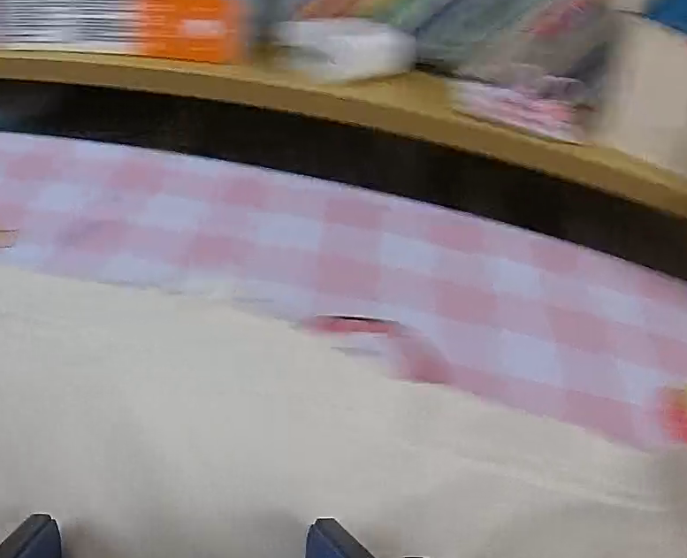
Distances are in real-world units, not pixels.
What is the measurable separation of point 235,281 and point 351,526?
0.117 metres

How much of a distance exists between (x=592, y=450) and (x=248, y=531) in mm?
125

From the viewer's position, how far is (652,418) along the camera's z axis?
236 mm

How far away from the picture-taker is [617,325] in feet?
0.921

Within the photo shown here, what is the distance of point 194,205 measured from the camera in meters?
0.295

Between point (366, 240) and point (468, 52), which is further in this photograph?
point (468, 52)

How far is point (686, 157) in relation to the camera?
341mm

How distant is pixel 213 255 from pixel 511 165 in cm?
19.1

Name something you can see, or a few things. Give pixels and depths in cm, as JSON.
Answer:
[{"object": "wooden shelf", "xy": [292, 92], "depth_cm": 33.5}]

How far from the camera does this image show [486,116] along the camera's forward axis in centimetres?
34.5

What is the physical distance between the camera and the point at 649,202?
1.108ft

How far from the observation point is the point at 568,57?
366mm

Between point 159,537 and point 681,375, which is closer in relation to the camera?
point 159,537

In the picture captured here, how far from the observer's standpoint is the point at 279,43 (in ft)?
1.204

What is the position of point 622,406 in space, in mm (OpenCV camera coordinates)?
(110, 44, 238)

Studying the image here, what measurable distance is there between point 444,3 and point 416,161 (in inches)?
3.87

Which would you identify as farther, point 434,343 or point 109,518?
point 434,343

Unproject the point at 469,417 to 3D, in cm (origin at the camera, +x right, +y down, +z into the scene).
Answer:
(4.2, 4.3, 20.9)
